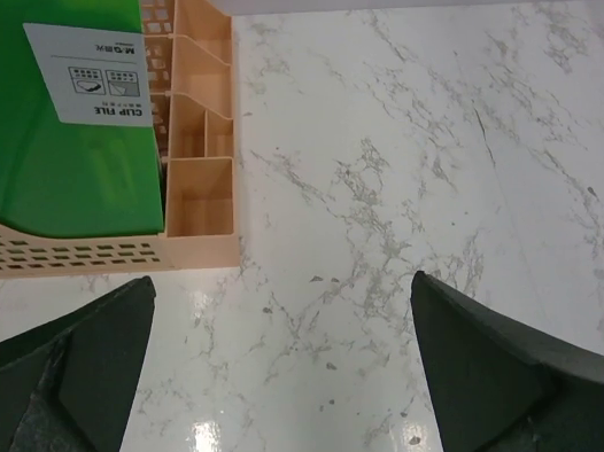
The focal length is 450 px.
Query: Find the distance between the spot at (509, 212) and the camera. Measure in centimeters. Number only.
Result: 53.5
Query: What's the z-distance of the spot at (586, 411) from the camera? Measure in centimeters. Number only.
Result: 6.4
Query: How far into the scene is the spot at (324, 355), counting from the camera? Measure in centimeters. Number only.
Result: 45.5
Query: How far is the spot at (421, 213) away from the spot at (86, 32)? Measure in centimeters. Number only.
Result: 40.7
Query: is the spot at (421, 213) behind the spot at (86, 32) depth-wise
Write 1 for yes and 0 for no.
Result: 1
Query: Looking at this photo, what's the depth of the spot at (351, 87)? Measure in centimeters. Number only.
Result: 59.3
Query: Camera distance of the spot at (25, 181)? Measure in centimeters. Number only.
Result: 31.1
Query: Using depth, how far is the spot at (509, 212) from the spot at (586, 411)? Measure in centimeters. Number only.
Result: 51.5
